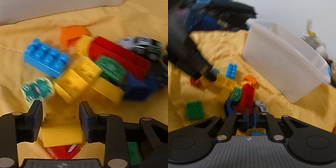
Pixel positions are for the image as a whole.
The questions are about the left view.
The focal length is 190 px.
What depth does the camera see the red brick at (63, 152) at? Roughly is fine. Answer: around 15 centimeters
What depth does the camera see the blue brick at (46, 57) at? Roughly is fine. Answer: around 20 centimeters
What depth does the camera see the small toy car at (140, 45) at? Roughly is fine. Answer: around 23 centimeters
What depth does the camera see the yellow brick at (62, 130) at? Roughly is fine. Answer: around 15 centimeters
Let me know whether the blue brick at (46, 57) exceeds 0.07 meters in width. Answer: nope
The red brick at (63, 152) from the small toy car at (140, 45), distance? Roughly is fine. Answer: around 16 centimeters
